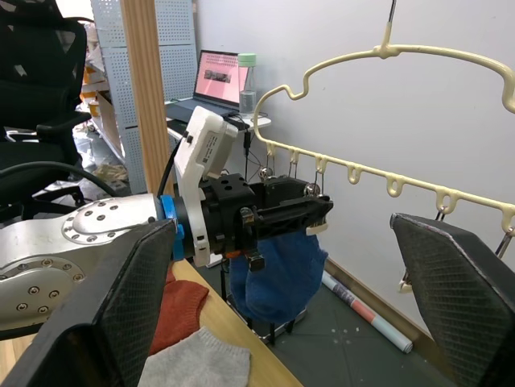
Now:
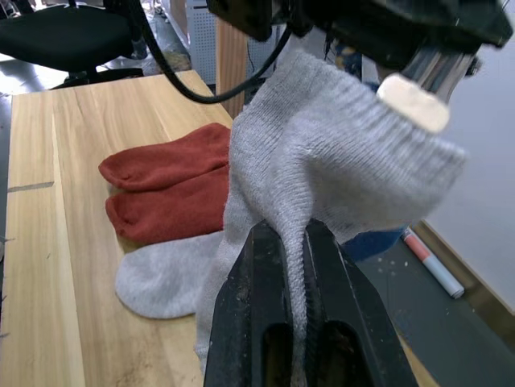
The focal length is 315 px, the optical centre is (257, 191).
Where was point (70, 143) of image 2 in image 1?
hidden
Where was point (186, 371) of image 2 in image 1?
out of view
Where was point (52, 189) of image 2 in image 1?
[1, 343]
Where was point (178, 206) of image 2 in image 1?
hidden
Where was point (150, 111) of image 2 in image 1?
hidden
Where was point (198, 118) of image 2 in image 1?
hidden
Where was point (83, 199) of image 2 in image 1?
hidden
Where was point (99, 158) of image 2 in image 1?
hidden
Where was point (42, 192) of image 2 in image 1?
out of view
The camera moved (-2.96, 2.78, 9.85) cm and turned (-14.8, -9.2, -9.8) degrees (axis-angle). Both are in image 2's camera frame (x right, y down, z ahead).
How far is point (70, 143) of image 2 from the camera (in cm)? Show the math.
Match in image 1: hidden, so can't triangulate
Depth: about 40.2 cm
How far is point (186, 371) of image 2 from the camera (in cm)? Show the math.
Match in image 1: out of view, so can't triangulate
Depth: about 24.2 cm
